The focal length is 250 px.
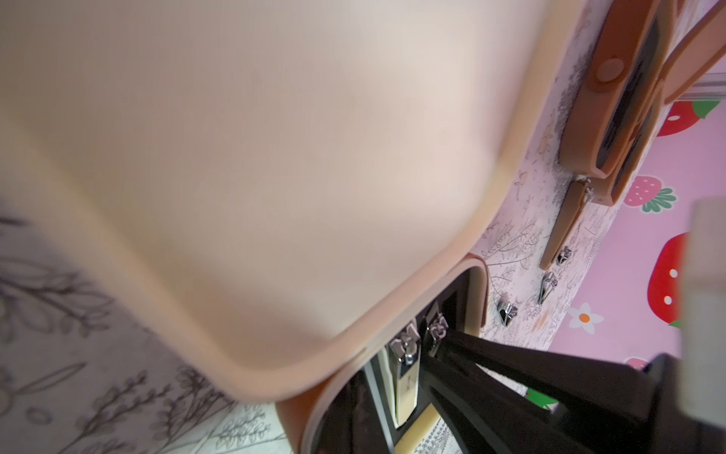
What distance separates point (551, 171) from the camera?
0.601ft

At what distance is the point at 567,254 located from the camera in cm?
29.1

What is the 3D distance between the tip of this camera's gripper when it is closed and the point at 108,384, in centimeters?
7.0

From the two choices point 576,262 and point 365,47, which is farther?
point 576,262

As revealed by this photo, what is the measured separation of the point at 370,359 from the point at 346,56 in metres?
0.084

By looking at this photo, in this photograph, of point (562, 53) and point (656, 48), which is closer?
point (562, 53)

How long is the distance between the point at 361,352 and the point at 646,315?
0.732 meters

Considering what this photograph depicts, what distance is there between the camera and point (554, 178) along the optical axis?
0.633 ft

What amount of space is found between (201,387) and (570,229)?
30.1cm

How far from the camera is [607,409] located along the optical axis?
0.269 ft

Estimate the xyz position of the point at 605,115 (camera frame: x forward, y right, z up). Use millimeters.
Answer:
(157, 155, 69)

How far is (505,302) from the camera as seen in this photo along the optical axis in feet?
0.718

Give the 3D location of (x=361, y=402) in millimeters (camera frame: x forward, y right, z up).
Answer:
(73, 2, -45)

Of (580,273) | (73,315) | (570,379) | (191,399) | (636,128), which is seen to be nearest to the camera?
(73,315)

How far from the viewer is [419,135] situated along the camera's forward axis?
0.217 feet

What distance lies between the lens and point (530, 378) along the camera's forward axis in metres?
0.095

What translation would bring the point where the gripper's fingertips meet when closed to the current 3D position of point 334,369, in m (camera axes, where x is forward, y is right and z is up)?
(-0.016, -0.007, 0.011)

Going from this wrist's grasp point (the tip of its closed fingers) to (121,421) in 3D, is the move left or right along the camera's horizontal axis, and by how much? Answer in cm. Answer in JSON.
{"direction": "left", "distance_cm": 5.5}

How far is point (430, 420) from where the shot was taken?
0.149 m

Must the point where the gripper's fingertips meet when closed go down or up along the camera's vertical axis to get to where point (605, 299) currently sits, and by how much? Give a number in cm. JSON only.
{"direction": "down", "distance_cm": 8.1}

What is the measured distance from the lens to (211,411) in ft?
0.242

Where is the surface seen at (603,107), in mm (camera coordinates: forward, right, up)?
(157, 154, 73)

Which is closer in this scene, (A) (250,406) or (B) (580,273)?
(A) (250,406)

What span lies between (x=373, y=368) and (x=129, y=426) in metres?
0.069

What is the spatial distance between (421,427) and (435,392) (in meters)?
0.043

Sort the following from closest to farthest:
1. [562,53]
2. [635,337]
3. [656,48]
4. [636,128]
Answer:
1. [562,53]
2. [656,48]
3. [636,128]
4. [635,337]

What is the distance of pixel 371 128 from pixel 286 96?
0.065 ft
